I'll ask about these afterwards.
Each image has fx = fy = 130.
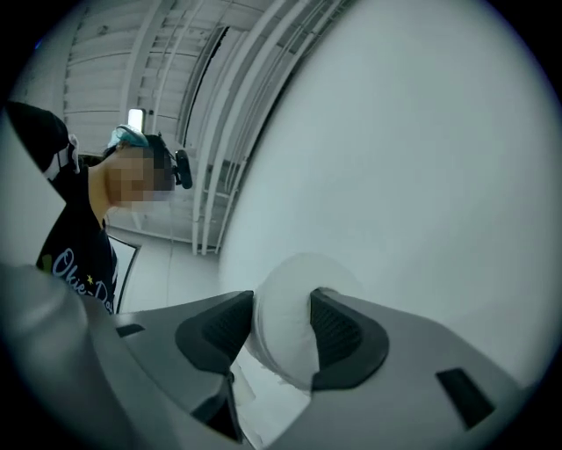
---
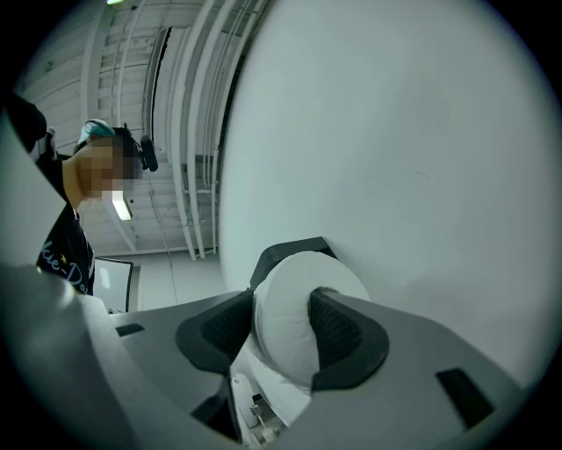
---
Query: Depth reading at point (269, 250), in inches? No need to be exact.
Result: 6 inches
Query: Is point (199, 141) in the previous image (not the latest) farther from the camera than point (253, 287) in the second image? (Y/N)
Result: Y
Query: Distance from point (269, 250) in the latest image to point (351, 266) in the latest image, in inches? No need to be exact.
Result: 4 inches
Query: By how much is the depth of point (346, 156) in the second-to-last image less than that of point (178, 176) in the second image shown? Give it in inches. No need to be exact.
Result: 35 inches
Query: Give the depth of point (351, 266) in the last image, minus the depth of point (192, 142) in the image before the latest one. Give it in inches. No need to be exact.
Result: -37 inches
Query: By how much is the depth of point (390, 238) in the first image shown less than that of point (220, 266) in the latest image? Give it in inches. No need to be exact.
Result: 83 inches
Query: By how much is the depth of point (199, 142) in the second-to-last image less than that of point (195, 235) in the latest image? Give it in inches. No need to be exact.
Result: 37 inches
